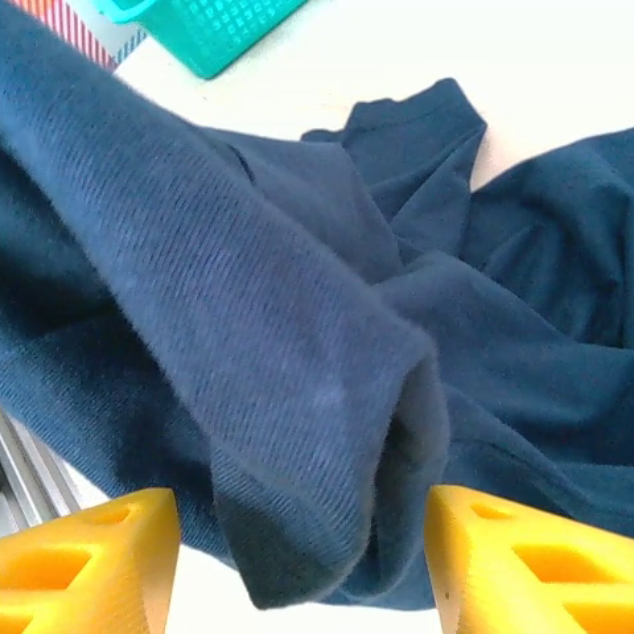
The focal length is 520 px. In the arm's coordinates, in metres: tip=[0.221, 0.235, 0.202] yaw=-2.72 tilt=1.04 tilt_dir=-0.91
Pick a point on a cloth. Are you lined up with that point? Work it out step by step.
Cloth: at (299, 336)
Where the gripper would land, going straight down: (299, 514)
Gap right in the picture ≈ 0.016 m
Gap up in the picture ≈ 0.014 m
Picture right, in the arm's axes = (cos(yaw), sin(yaw)) = (cos(-2.72), sin(-2.72)) = (-0.912, -0.409)
Picture up, in the arm's axes = (-sin(yaw), cos(yaw)) = (0.409, -0.912)
Move = gap right * picture right + gap up * picture up = 0.016 * (-0.912, -0.409) + 0.014 * (0.409, -0.912) = (-0.009, -0.019) m
New position = tip + move = (0.221, 0.235) + (-0.009, -0.019) = (0.212, 0.216) m
Length of the move = sqrt((-0.009)^2 + (-0.019)^2) = 0.021 m
Lined up (within 0.02 m)? 0.021 >= 0.02, so no
